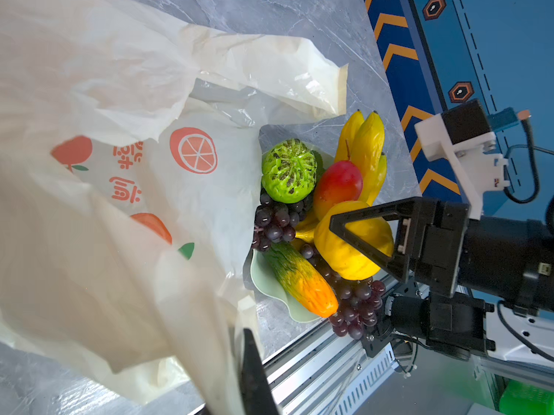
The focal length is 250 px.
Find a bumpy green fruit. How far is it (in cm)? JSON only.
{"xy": [289, 166], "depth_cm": 27.8}
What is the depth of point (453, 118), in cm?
20.9
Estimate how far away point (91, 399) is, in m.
0.25
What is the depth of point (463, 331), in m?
0.36
